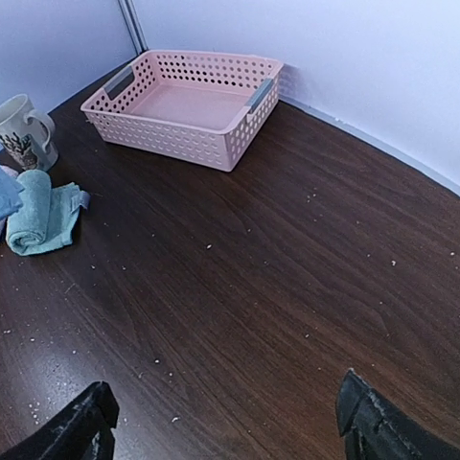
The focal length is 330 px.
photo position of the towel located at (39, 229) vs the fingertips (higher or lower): higher
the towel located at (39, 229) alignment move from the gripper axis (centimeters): left by 27, down by 8
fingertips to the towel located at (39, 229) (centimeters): 43
